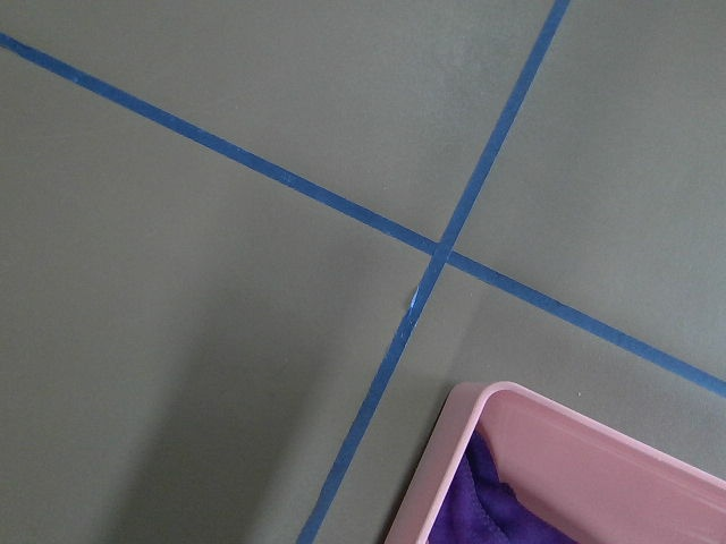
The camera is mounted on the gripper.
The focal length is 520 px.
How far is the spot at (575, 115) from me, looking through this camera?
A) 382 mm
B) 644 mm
A) 382 mm
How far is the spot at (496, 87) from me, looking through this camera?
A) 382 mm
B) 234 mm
A) 382 mm
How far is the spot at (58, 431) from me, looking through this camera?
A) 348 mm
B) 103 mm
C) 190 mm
A) 348 mm
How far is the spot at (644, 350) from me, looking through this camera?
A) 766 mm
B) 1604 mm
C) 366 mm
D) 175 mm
C) 366 mm
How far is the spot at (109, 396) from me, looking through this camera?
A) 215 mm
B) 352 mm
B) 352 mm
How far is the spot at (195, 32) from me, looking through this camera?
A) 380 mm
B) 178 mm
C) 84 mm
A) 380 mm
